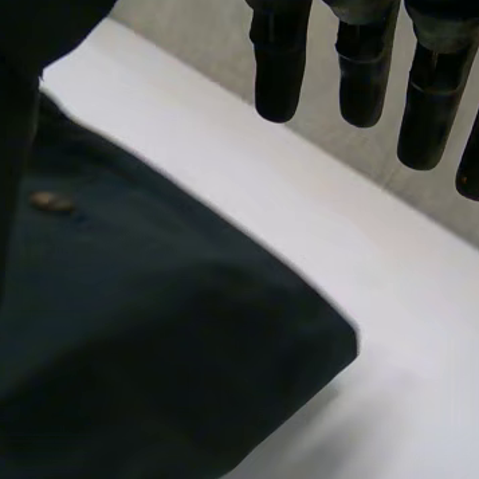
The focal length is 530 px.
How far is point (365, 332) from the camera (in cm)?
35.1
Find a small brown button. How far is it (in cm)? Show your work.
Location: (50, 203)
Opposite edges: (30, 203), (74, 203)
Apparent span = 74 - 30 = 44 px
Real span ~ 1.7 cm
Distance = focal length * real span / apparent span = 530 * 1.7 / 44 = 20.5 cm
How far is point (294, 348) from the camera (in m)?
0.21
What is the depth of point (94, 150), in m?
0.26
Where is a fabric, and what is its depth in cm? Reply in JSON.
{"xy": [157, 344], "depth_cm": 17.8}
